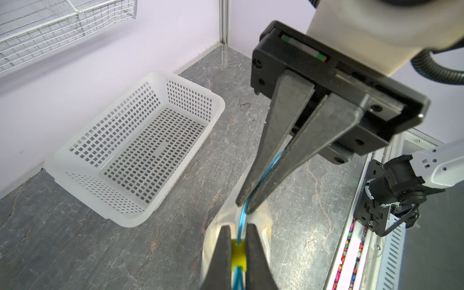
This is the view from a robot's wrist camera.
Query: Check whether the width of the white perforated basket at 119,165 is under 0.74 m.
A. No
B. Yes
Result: B.
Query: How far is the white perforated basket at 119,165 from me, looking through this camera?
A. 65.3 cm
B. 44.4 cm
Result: B.
